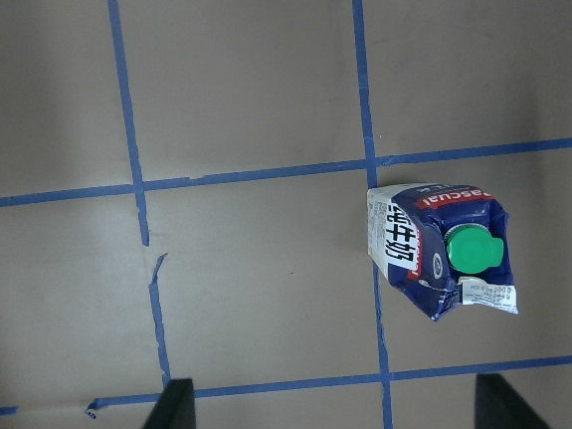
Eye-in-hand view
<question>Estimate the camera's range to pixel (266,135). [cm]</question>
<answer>Pixel (266,135) lies at roughly 47.8 cm from the camera.</answer>
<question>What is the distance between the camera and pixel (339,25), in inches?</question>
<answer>Measured from the camera, pixel (339,25) is 18.1 in away.</answer>
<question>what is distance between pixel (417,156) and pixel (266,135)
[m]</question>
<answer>From pixel (417,156) to pixel (266,135) it is 0.158 m.</answer>
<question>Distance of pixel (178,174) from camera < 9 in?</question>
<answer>No</answer>
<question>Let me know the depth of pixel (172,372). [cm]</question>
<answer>The camera is separated from pixel (172,372) by 52.1 cm.</answer>
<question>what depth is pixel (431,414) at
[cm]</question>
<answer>The distance from the camera to pixel (431,414) is 51.9 cm.</answer>
